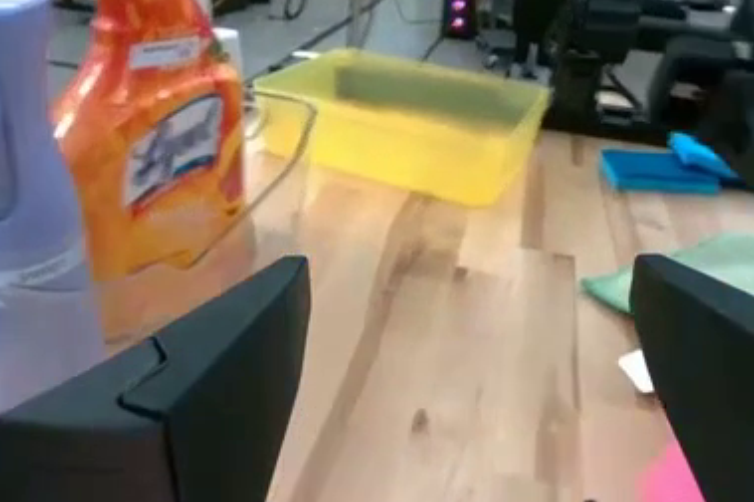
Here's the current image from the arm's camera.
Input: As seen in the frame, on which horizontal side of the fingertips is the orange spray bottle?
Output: Left
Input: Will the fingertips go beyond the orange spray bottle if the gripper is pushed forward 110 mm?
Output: No
